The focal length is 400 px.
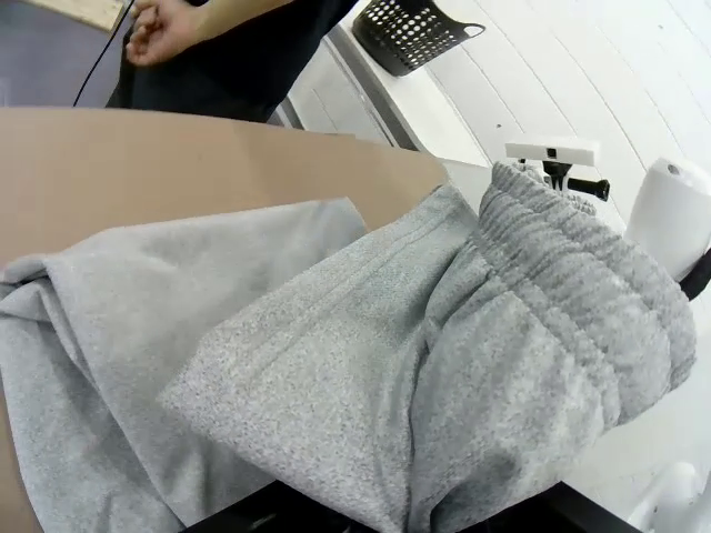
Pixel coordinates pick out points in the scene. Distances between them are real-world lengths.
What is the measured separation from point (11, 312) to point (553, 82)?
5.778ft

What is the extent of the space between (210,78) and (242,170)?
7.98 inches

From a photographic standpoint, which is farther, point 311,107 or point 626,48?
point 311,107

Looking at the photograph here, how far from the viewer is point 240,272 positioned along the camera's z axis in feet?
0.873

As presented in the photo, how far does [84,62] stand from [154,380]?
5.081ft

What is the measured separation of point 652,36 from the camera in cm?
110.1

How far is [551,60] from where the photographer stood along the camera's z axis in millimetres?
1351

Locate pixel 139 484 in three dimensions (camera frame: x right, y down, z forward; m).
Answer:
(-0.103, 0.101, 0.154)

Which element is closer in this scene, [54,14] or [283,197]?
[283,197]

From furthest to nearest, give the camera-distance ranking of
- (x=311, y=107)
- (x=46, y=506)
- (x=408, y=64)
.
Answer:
(x=311, y=107) > (x=408, y=64) > (x=46, y=506)

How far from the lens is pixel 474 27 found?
30.27 inches

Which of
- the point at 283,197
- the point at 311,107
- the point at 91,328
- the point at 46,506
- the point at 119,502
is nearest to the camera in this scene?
the point at 46,506

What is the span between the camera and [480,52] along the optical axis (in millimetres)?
1476

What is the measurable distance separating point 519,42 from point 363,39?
3.246 ft

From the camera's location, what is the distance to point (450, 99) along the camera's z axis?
1.580 metres

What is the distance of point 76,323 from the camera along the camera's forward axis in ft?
0.544

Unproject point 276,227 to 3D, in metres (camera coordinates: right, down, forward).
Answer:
(-0.062, -0.036, 0.312)

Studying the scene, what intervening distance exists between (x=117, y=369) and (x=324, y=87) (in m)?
1.946

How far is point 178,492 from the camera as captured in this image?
0.166 metres

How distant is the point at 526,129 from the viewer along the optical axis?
1.474 meters

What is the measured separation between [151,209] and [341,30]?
741mm

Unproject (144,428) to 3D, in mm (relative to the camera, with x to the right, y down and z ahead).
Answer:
(-104, 77, 171)

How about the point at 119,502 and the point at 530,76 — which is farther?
the point at 530,76
